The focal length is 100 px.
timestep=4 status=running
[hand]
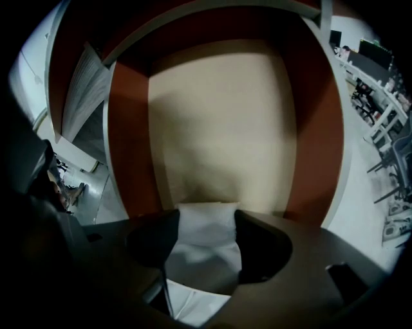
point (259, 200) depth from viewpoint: 103 millimeters
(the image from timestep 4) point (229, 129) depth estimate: 96 millimeters
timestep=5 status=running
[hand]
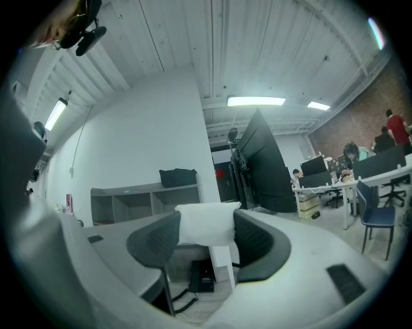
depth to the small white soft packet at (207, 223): 102 millimeters
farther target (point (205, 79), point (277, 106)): point (277, 106)
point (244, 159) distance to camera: 791 millimeters
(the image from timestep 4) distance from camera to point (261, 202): 103 millimeters
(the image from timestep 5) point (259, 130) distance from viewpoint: 626 millimeters
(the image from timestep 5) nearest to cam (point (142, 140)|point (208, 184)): point (208, 184)
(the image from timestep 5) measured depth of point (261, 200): 741 millimeters
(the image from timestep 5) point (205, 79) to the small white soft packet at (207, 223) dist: 1935 millimeters
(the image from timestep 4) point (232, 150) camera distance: 100 millimeters
